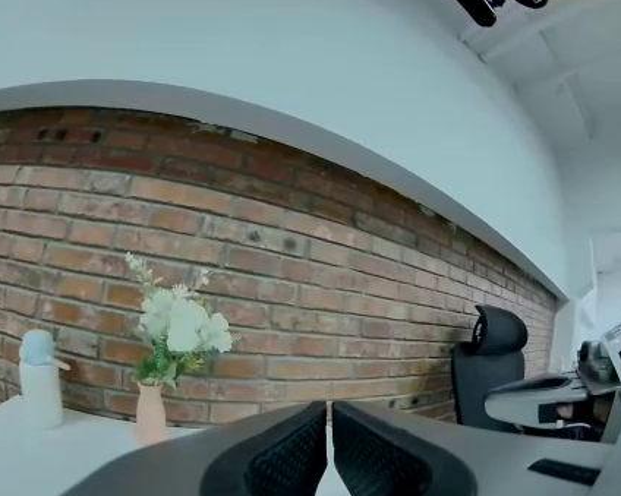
more remote of the spot at (491, 305) and the spot at (173, 160)	the spot at (491, 305)
distant one of the spot at (158, 382), the spot at (180, 264)	the spot at (180, 264)
the spot at (328, 391) z-depth	479mm
measured depth of the spot at (422, 231)	694mm
